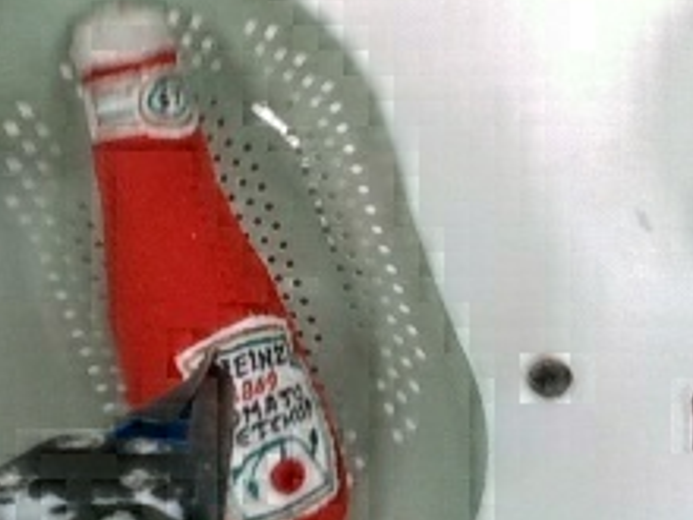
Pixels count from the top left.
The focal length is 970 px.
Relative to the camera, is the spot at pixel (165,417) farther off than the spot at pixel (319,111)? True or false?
False.
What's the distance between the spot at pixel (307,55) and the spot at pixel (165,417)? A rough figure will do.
Approx. 241 mm.
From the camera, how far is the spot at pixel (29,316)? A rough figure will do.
Approx. 339 mm.
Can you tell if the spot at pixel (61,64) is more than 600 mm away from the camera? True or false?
False.
